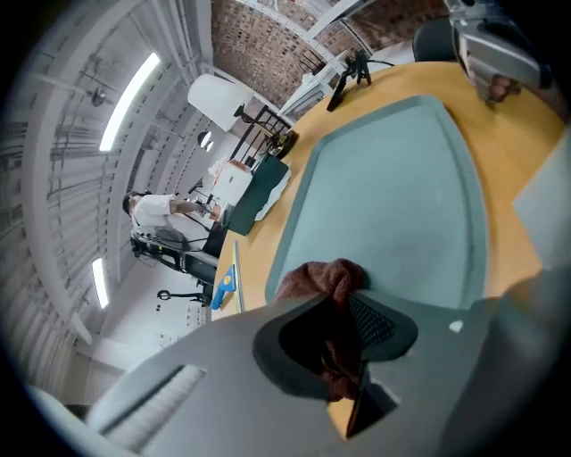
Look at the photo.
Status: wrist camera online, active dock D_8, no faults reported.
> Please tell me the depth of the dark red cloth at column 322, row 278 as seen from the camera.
0.11 m
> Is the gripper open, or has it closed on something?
It's closed on a piece of cloth.
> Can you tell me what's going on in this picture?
A gripper holds a dark reddish-brown cloth by a pale green tray on a wooden table, with a person and a white lampshade in the background of a large room with a brick wall.
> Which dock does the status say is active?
The active dock is D_8.
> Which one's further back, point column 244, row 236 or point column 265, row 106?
point column 265, row 106
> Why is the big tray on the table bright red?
The tray isn't red; it's a pale grayish green.
